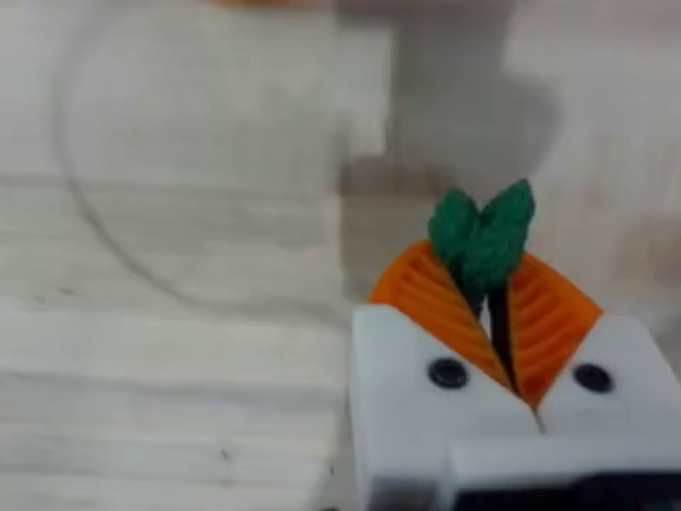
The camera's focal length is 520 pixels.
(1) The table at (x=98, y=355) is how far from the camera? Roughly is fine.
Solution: 35 centimeters
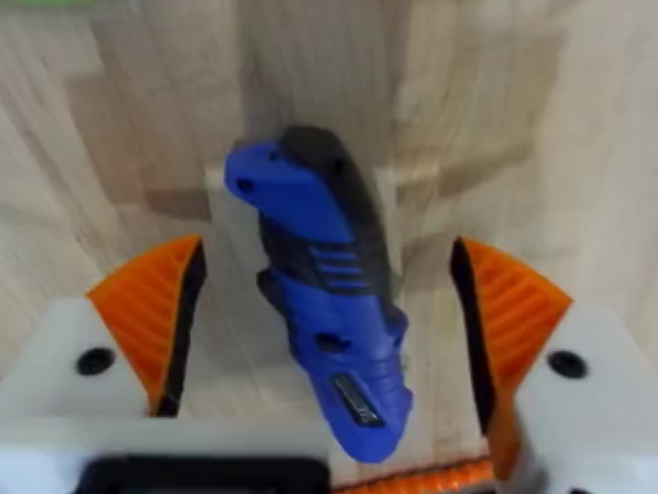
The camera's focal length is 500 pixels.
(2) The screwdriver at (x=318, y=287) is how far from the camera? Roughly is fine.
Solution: 21 centimeters
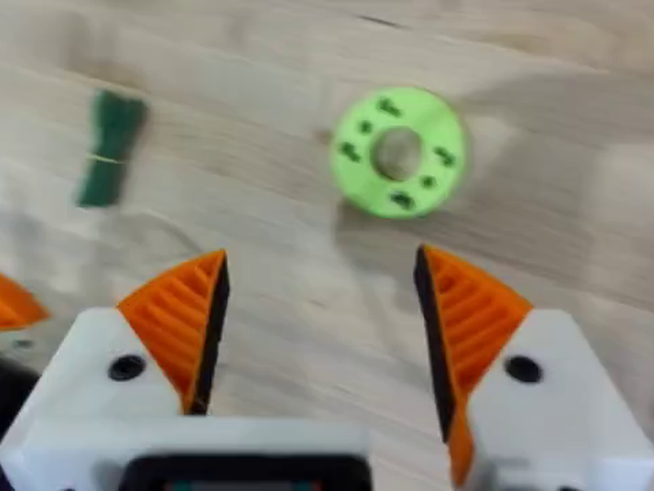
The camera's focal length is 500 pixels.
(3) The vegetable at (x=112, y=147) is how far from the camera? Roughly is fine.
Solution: 39 centimeters
